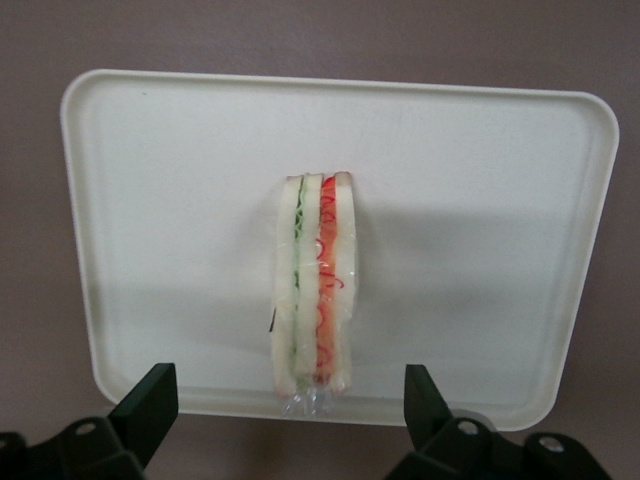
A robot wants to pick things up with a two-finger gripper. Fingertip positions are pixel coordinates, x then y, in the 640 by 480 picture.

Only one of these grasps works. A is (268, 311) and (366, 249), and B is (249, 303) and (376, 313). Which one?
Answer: B

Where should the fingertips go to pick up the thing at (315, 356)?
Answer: [[257, 280], [375, 281]]

